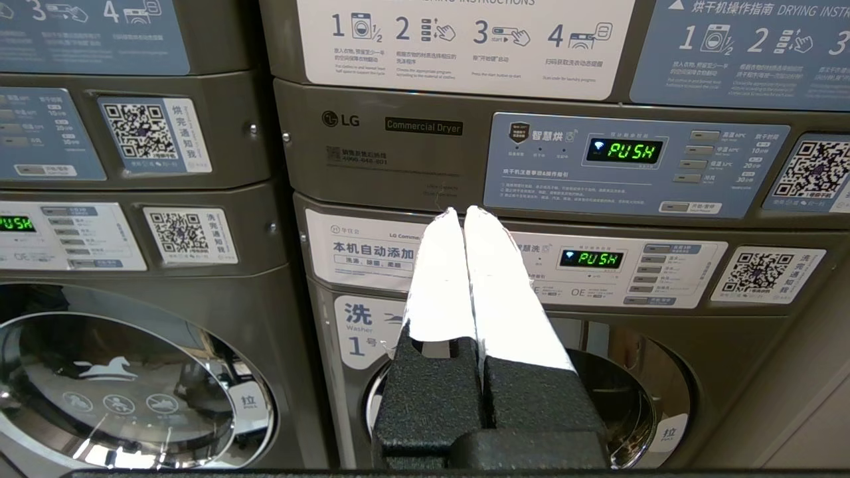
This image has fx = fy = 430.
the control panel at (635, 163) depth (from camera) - 16.7 in
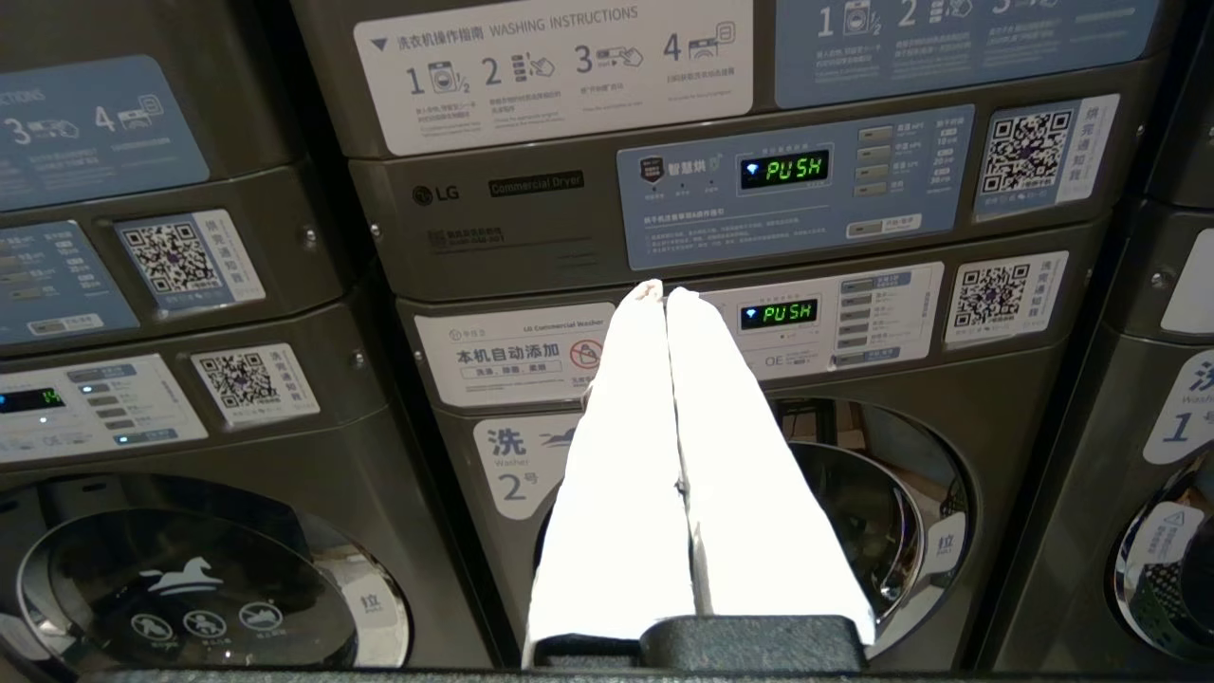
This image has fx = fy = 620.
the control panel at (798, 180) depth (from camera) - 19.7 in
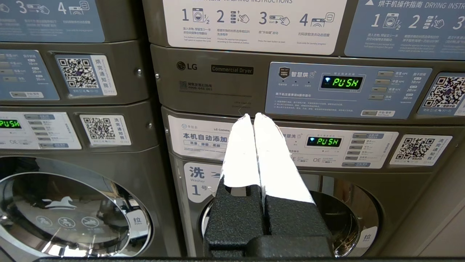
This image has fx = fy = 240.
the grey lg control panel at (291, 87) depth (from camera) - 16.9 in
